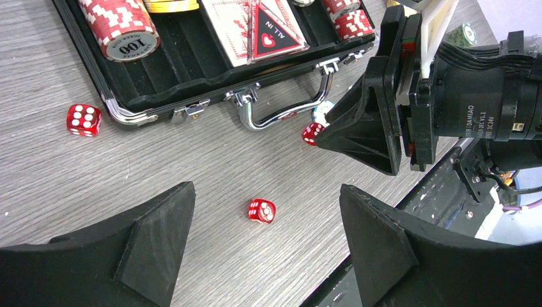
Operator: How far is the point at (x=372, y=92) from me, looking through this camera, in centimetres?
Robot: I'd say 16.7 cm.
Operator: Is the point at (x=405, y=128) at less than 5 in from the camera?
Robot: No
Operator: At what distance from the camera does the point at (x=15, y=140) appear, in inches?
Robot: 6.9 in or so.
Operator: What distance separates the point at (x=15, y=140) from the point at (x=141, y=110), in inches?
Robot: About 3.2 in, straight-line.
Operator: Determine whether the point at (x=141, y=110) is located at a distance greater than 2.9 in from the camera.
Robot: Yes
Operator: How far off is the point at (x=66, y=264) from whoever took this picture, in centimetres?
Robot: Close to 5.6 cm.
